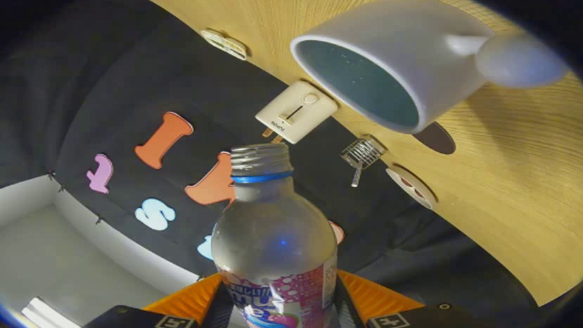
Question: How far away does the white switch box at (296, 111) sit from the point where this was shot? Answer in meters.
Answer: Around 0.504 m.

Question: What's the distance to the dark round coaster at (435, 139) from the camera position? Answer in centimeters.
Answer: Looks like 27.9 cm.

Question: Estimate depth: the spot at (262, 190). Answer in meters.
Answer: Depth: 0.099 m.

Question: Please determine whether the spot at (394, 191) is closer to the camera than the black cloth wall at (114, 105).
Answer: No.

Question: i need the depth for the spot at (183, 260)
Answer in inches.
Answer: About 41.3 in.

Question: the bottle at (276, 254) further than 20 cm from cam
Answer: No.

